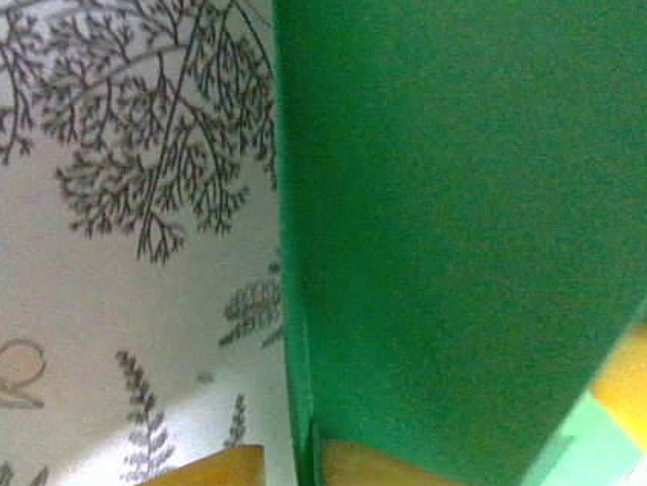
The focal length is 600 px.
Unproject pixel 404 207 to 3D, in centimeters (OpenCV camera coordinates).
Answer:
(1.4, -0.6, 10.7)

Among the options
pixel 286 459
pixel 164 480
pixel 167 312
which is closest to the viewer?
pixel 164 480

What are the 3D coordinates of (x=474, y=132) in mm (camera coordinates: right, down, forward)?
(25, -19, 103)

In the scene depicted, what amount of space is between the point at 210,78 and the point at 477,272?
5.7cm

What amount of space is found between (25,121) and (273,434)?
0.255ft

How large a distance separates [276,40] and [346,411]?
70 millimetres

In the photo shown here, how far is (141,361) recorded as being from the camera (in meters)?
0.097

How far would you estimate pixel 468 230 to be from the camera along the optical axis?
106 mm

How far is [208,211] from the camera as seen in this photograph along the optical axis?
0.100 m

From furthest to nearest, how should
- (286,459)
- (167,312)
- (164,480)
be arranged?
1. (286,459)
2. (167,312)
3. (164,480)

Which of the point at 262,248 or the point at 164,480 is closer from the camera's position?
the point at 164,480

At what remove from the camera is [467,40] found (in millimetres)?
100

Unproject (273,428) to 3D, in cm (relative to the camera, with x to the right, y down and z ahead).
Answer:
(-1.1, 3.8, 12.2)

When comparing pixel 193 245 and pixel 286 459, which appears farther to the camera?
pixel 286 459

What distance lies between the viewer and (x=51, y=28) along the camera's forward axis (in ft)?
0.250

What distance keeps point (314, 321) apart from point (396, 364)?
0.057 ft

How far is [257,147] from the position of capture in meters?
0.103

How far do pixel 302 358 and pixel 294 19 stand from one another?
61 mm

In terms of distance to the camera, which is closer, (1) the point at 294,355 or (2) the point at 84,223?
(2) the point at 84,223

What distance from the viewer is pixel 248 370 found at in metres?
0.114

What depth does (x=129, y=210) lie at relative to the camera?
90 mm

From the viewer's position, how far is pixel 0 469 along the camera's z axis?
8.5cm

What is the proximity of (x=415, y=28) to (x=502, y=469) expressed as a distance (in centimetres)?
8.4
